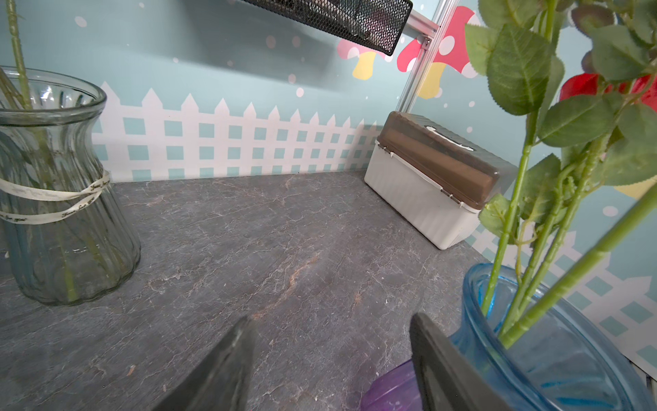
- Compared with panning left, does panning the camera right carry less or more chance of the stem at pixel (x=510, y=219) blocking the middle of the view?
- more
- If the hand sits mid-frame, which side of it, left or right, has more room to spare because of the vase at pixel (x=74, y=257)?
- right
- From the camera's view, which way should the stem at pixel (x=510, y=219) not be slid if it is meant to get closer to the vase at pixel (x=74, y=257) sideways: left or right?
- right
